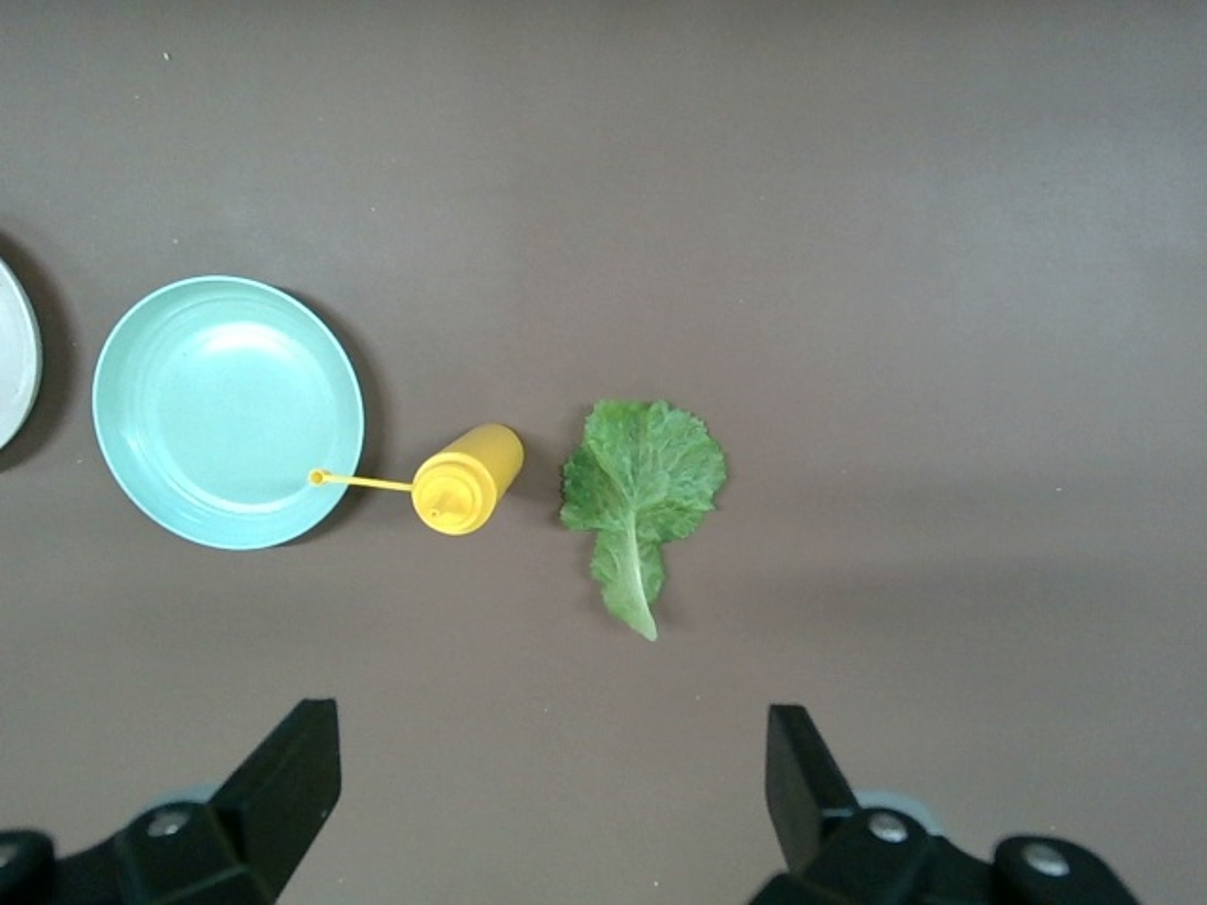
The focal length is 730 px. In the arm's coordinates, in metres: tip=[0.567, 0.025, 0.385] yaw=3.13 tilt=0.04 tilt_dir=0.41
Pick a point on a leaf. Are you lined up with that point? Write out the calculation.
Leaf: pixel (644, 479)
Going straight down, the gripper lands at: (606, 471)
Error right in the picture: about 0.027 m
Error up in the picture: about -0.007 m
Picture right, in the arm's axes = (cos(yaw), sin(yaw)) = (cos(3.13), sin(3.13)) = (-1.000, 0.012)
Picture up, in the arm's axes = (-sin(yaw), cos(yaw)) = (-0.012, -1.000)
Move = error right * picture right + error up * picture up = 0.027 * (-1.000, 0.012) + (-0.007) * (-0.012, -1.000) = (-0.027, 0.007) m
Target = tip + move = (0.567, 0.025) + (-0.027, 0.007) = (0.540, 0.032) m
Length of the move = sqrt((-0.027)^2 + 0.007^2) = 0.028 m
Lined up (within 0.02 m)? 0.028 >= 0.02, so no
